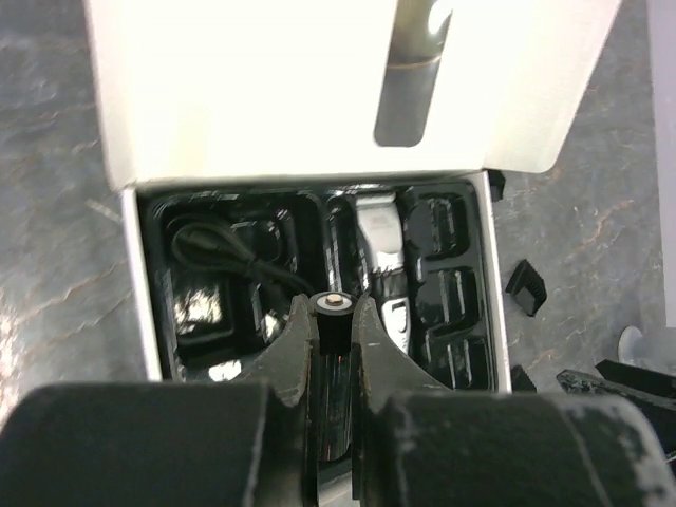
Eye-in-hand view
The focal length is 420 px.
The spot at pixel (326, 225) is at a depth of 277 millimetres.
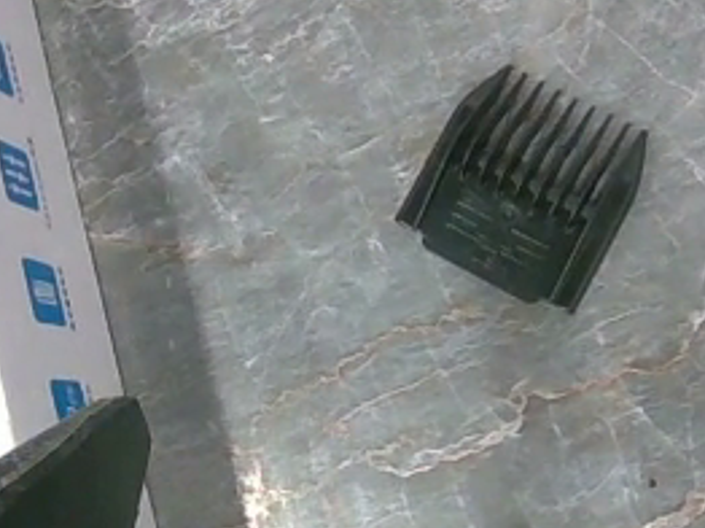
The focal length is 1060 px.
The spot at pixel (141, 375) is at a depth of 279 millimetres.
